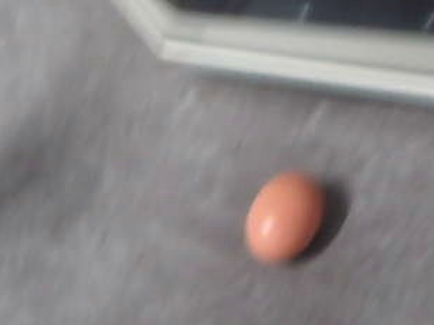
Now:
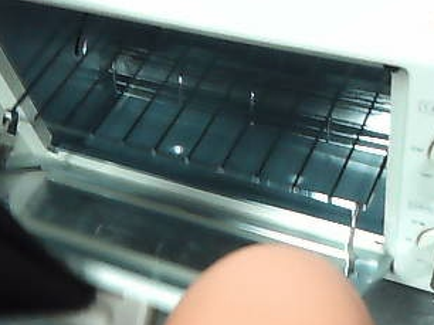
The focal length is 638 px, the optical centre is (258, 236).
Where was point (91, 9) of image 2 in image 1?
out of view
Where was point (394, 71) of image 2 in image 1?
out of view
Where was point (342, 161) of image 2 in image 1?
out of view
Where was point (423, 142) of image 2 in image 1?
out of view
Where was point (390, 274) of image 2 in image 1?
out of view
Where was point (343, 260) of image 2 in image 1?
out of view
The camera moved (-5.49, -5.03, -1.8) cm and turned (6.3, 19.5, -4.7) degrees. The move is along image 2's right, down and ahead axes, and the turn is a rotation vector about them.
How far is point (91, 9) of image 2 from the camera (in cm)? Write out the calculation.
Same point in image 1: out of view, so can't triangulate
Estimated depth ≈ 31.6 cm
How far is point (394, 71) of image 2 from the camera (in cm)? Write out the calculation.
Same point in image 1: out of view, so can't triangulate
Estimated depth ≈ 27.1 cm
